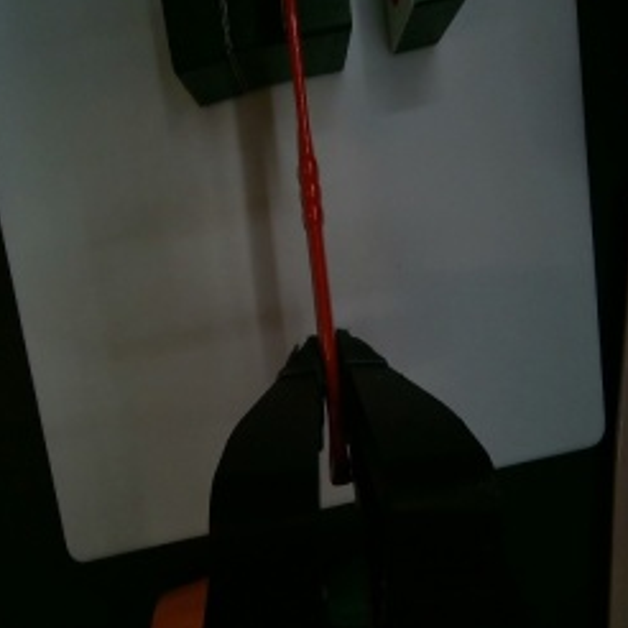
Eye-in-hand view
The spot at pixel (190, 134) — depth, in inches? ~7 inches.
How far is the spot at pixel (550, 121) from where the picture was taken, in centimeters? ~18 centimeters.
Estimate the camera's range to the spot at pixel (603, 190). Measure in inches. ~7 inches.
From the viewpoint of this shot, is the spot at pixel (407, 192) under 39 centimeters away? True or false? True.
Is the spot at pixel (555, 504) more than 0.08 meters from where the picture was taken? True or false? True.
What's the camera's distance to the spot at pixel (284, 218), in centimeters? ~18 centimeters.
